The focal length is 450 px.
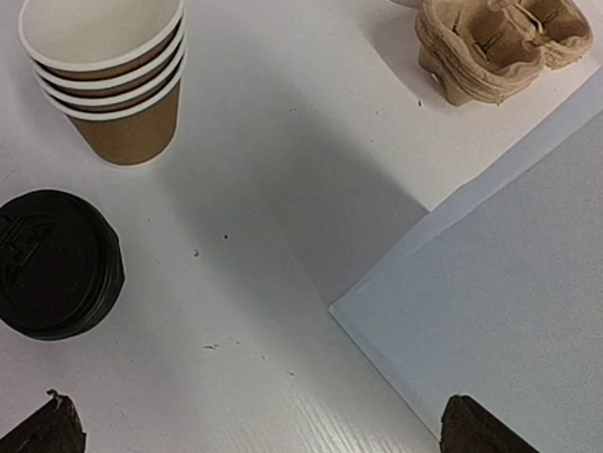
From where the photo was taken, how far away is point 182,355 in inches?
10.36

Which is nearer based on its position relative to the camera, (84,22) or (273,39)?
(84,22)

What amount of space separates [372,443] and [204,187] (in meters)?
0.21

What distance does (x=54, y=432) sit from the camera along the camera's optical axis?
0.08 m

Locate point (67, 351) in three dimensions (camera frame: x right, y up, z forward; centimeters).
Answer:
(-14.8, -8.3, 24.8)

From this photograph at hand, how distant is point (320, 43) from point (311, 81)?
0.04 metres

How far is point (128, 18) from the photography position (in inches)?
9.04

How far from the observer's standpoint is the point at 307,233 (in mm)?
304

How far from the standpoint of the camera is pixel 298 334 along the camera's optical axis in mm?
281

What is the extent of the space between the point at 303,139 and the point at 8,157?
0.23 m

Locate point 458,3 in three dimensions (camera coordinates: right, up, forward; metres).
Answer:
(0.138, 0.188, 0.330)

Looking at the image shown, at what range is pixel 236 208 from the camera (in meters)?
0.30

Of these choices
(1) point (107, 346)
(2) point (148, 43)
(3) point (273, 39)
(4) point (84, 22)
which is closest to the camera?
(2) point (148, 43)

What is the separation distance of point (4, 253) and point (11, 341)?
0.222 ft

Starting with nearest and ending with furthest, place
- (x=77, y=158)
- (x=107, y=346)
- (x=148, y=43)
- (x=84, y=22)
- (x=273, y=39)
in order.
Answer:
(x=148, y=43) < (x=84, y=22) < (x=107, y=346) < (x=77, y=158) < (x=273, y=39)

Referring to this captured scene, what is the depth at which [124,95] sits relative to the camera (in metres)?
0.20

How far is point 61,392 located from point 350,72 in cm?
32.6

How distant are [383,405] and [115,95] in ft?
0.81

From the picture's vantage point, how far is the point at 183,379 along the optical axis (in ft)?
0.85

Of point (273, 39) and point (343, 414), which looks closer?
point (343, 414)

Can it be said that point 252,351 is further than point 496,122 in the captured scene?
No

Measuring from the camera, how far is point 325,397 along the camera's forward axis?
271 mm

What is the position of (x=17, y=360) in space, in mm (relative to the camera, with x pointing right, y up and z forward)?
(-182, -91, 238)
